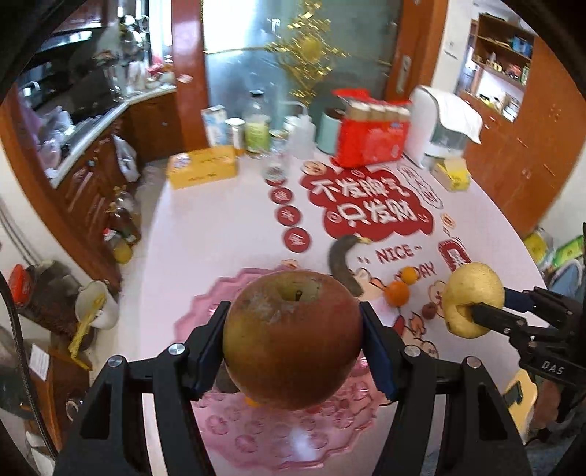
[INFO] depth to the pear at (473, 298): 143 mm
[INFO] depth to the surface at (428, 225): 500 mm
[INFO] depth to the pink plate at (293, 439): 203 mm
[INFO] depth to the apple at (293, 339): 78 mm
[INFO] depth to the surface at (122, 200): 1180 mm
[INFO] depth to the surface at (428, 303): 345 mm
